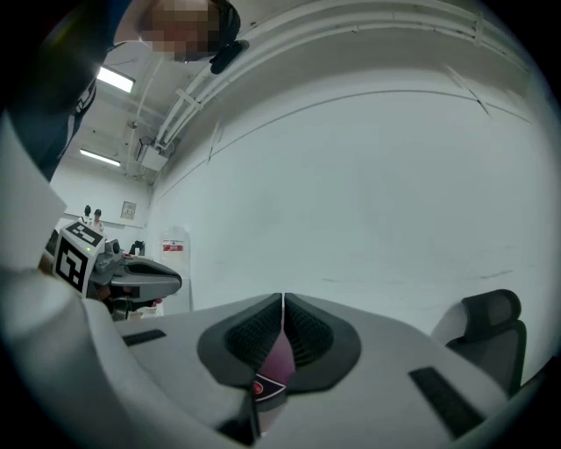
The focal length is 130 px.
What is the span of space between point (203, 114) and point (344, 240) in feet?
10.73

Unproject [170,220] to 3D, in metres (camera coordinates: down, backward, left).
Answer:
(-0.094, -1.726, 1.755)

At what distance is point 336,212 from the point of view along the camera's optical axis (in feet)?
1.89

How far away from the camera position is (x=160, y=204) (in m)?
2.34

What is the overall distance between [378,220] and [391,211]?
69 mm

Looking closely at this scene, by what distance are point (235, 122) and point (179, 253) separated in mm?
1571

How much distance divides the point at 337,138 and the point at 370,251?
0.61 metres

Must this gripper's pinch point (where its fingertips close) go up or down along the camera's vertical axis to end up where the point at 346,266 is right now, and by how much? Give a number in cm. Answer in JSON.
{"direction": "down", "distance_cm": 11.6}

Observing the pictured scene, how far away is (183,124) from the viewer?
4.599 feet

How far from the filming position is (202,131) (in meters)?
1.77

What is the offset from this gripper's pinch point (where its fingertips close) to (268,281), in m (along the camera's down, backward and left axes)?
(0.251, -0.581, 0.063)

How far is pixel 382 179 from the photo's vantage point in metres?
0.49

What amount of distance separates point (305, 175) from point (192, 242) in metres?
1.24

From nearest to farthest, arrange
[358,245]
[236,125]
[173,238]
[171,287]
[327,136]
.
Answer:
1. [171,287]
2. [358,245]
3. [327,136]
4. [173,238]
5. [236,125]

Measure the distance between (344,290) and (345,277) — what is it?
58mm

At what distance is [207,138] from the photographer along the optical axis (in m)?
1.56

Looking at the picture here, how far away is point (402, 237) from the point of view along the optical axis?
41.7cm

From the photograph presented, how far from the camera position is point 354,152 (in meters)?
0.57

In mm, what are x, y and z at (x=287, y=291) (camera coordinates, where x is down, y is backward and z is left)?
(329, -626, -28)

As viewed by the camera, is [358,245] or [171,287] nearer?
[171,287]

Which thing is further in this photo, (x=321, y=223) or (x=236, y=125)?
(x=236, y=125)

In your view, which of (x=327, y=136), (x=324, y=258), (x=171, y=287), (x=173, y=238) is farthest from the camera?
(x=173, y=238)

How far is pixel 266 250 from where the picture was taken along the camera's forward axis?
0.73 metres

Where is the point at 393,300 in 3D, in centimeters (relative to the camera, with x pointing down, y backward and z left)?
(29.4, -38.8, -44.3)

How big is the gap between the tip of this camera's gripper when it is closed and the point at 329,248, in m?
0.51

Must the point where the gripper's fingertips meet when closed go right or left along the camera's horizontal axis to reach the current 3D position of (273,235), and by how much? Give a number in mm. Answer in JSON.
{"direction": "left", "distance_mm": 40}

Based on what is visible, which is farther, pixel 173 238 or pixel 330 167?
pixel 173 238
